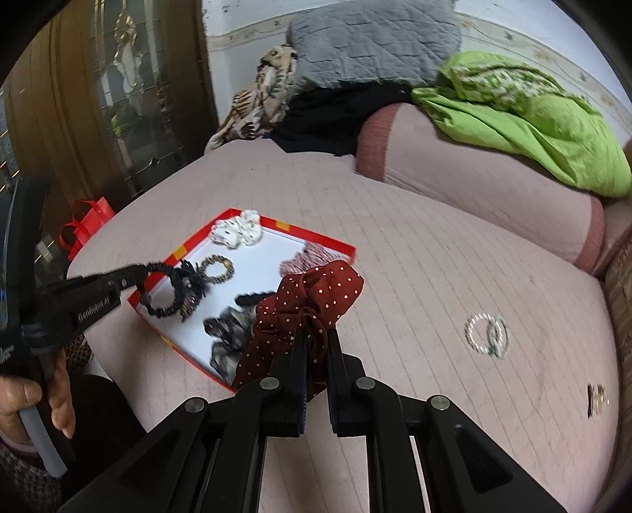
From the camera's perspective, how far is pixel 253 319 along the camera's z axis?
0.852 feet

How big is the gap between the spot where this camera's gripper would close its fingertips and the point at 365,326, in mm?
192

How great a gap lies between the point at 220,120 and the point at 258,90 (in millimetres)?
515

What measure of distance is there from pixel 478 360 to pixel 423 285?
145 mm

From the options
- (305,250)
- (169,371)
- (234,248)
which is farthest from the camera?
(234,248)

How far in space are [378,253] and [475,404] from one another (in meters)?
0.28

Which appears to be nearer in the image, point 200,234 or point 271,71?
point 200,234

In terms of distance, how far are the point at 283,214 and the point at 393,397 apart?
44.5 cm

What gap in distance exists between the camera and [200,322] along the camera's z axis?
30.0 cm

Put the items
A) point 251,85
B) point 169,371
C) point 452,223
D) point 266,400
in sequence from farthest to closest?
point 251,85
point 452,223
point 169,371
point 266,400

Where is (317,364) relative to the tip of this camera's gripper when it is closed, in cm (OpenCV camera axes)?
(0.2, 0.8, -1.9)

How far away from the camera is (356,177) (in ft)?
1.96

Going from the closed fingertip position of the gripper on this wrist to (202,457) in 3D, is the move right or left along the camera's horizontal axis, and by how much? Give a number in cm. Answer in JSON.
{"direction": "left", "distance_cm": 3.2}

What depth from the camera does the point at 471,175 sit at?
46.1 cm

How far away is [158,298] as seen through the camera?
1.076 feet

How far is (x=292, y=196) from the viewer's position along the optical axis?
526 mm

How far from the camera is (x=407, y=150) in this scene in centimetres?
52.5

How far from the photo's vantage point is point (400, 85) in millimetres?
526

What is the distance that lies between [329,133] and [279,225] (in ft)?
1.45

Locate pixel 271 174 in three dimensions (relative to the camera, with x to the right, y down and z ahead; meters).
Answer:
(-0.105, -0.259, 0.598)

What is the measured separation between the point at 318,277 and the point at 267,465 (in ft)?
0.69

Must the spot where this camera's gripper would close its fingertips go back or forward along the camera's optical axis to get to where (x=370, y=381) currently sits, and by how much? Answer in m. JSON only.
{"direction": "back", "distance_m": 0.052}

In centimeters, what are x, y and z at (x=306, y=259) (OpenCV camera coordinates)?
(-0.8, -1.8, 34.0)

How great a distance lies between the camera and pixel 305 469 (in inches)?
7.25

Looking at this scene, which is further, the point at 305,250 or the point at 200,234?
the point at 200,234

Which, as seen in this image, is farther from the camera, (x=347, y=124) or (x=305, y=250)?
(x=347, y=124)

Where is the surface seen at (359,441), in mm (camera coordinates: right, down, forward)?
(49, 176, 203)
